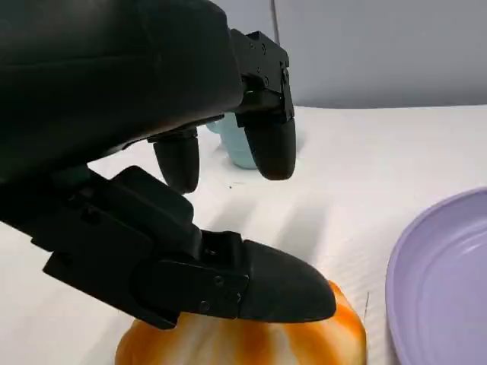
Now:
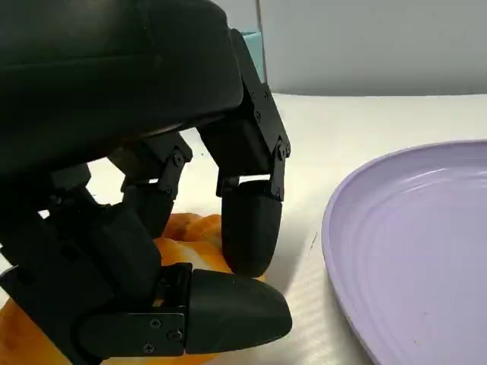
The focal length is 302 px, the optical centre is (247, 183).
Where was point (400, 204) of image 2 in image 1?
[461, 260]
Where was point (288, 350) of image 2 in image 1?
out of view
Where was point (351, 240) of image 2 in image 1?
[416, 314]
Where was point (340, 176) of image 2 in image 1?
[383, 216]
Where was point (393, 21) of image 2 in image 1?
[420, 30]
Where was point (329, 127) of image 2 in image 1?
[359, 151]
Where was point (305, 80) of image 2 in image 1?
[326, 93]
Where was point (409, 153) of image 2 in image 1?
[465, 200]
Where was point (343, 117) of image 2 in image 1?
[373, 137]
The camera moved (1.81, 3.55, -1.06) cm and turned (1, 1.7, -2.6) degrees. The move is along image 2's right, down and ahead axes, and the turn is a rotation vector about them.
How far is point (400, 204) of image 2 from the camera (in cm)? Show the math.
Match in image 1: (461, 260)
Lens distortion: small
With the camera's turn undone = (461, 260) rotated by (-1, -1.7, 2.6) degrees = (445, 273)
Shift in y = 273 - 204 = 69 px
Pixels from centre = 273 - 183 = 90 px
Depth = (focal length × move down - pixels from centre × move ahead) / shift = (302 × 3.55 - 90 × (-1.06)) / 69 = (1072.1 - (-95.4)) / 69 = 1167.5 / 69 = 16.9 cm
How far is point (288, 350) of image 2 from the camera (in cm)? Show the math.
Match in image 1: out of view, so can't triangulate
Estimated depth ≈ 11.2 cm
